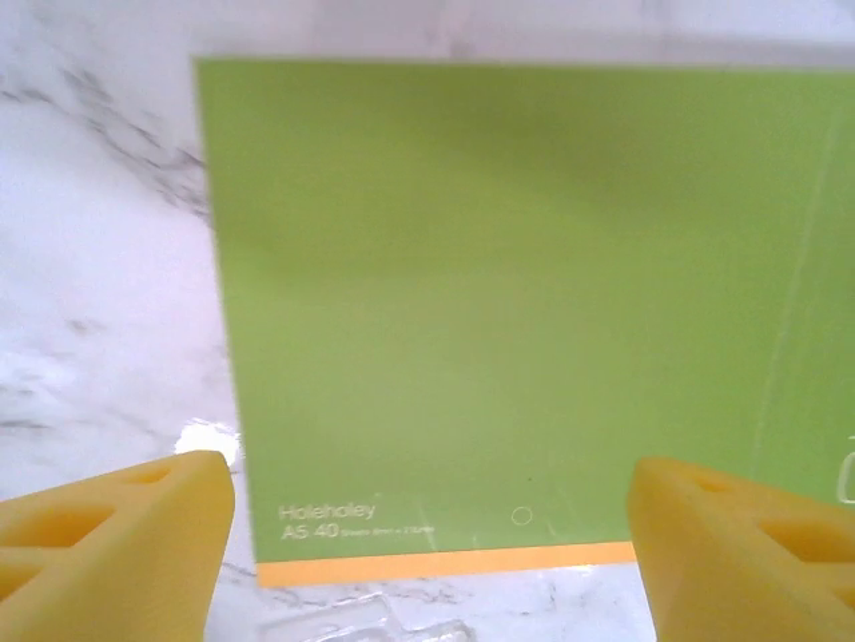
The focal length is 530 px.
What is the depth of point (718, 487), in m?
0.078
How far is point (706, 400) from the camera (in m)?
0.160
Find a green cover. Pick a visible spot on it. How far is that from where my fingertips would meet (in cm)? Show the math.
Where the fingertips would meet: pixel (434, 515), depth ≈ 9.3 cm
Green cover: pixel (508, 281), depth ≈ 14.2 cm
Ahead = object depth - fingertip depth = 14.2 - 9.3 = 4.9 cm
Right of the fingertips ≈ 2.1 cm
Down from the fingertips ≈ -4.5 cm
Distance = √(ahead² + right² + down²) = √(4.9² + 2.1² + (-4.5)²) = 7.0 cm
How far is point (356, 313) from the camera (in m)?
0.141
